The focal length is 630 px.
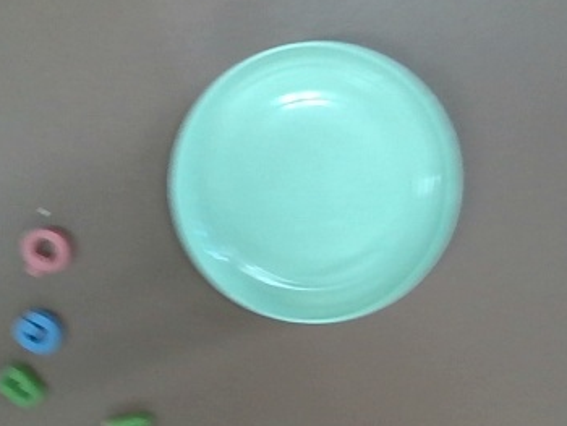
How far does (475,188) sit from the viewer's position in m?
0.461

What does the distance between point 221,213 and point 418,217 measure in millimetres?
144

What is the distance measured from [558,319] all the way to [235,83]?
30.6 cm

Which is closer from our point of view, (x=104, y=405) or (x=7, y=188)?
(x=7, y=188)

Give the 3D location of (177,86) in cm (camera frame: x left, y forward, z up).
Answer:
(7.5, 44.7, 8.9)

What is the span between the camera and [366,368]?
0.493 m

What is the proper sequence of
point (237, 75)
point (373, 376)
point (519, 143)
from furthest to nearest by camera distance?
point (373, 376), point (519, 143), point (237, 75)

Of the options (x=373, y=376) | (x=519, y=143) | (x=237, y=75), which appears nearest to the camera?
(x=237, y=75)

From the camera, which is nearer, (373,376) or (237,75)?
(237,75)

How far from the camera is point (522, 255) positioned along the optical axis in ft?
1.548

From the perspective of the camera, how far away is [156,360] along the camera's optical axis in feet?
1.616

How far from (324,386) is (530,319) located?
0.170 m

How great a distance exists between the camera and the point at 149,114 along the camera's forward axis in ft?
1.480

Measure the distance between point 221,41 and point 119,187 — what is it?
0.422 ft

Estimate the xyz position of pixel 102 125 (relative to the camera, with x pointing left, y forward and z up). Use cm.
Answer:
(12.9, 45.3, 6.2)

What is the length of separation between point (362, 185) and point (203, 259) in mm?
126

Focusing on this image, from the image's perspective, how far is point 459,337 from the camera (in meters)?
0.486

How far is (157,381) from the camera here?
0.496 m

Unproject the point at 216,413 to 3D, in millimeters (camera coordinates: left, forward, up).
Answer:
(54, 502, -162)

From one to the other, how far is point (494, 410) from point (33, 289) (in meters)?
0.377

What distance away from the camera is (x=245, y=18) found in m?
0.436

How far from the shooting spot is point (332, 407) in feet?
1.641
